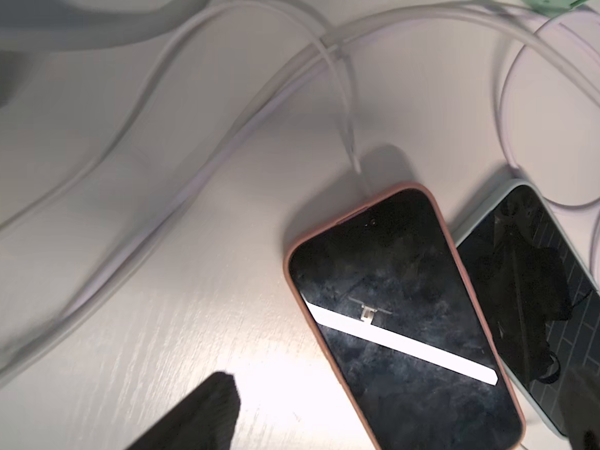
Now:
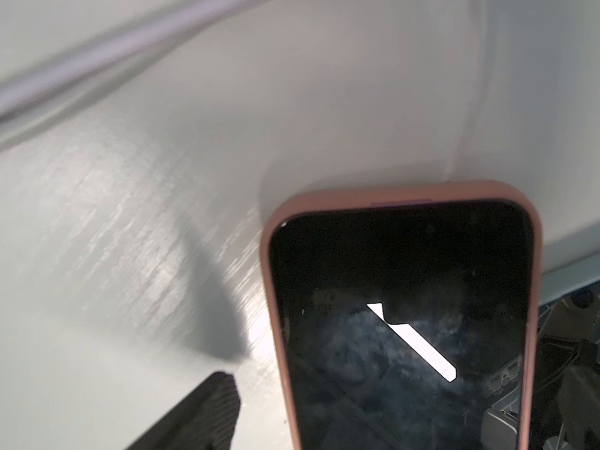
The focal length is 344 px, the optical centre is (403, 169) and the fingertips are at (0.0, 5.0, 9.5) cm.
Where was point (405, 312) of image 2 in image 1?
[380, 276]
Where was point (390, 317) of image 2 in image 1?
[372, 285]
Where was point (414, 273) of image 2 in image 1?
[378, 248]
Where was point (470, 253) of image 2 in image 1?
[401, 224]
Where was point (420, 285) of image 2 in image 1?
[381, 255]
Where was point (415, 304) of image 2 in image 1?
[384, 268]
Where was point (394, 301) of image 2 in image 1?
[371, 271]
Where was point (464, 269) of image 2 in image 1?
[401, 236]
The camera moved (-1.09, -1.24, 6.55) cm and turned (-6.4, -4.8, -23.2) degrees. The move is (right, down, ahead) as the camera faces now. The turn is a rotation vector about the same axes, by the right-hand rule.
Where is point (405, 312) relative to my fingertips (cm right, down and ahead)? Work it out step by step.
Same point in image 1: (380, 276)
Lens distortion: small
With the camera's turn undone = (380, 276) rotated by (6.4, 4.8, 23.2) degrees = (377, 224)
Parallax in y = 224 - 312 = -88 px
Pixels from centre = 224 - 169 = 55 px
Depth = (focal length * move down - pixels from centre * move ahead) / parallax = (344 * (-1.24) - 55 * 6.55) / (-88) = (-426.56 - 360.25) / (-88) = -786.81 / (-88) = 8.9 cm
Right of the camera: about 0.1 cm
Down from the camera: about 3.5 cm
Offset = (right, down, depth) - fingertips = (0.1, 3.5, 8.9) - (0.0, 5.0, 9.5) = (0.1, -1.5, -0.6) cm
Would closing now pinch that exact spot? maybe
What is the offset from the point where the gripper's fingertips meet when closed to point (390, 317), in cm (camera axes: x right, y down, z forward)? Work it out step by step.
Same point in image 1: (372, 285)
Lens distortion: small
With the camera's turn undone = (372, 285) rotated by (6.4, 4.8, 23.2) degrees = (367, 229)
Parallax in y = 229 - 317 = -88 px
Pixels from centre = 229 - 169 = 60 px
Depth = (focal length * move down - pixels from centre * move ahead) / parallax = (344 * (-1.24) - 60 * 6.55) / (-88) = (-426.56 - 393) / (-88) = -819.56 / (-88) = 9.3 cm
Right of the camera: about -0.3 cm
Down from the camera: about 3.7 cm
Offset = (right, down, depth) - fingertips = (-0.3, 3.7, 9.3) - (0.0, 5.0, 9.5) = (-0.3, -1.3, -0.2) cm
Would closing now pinch that exact spot? maybe
